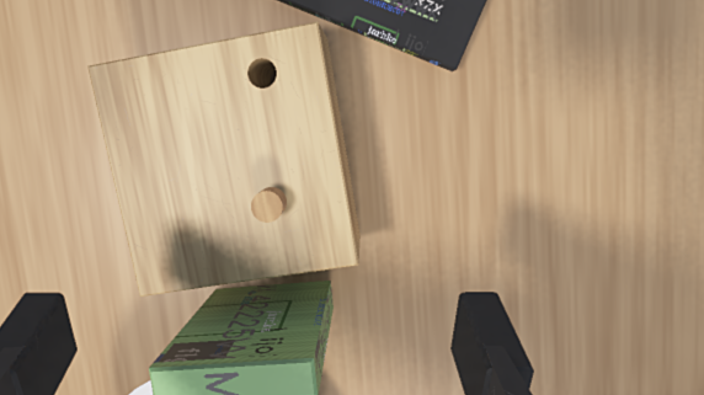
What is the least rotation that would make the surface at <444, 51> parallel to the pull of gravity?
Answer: 90°
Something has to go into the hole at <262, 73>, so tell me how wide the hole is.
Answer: 0.8 centimeters
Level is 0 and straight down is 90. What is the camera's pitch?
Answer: 81°
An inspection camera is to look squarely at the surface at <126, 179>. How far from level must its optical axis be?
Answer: 90°
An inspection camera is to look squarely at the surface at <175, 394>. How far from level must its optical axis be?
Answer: 90°
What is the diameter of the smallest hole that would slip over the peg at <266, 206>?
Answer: 0.9 centimeters
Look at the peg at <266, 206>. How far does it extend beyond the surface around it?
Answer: 0.8 centimeters
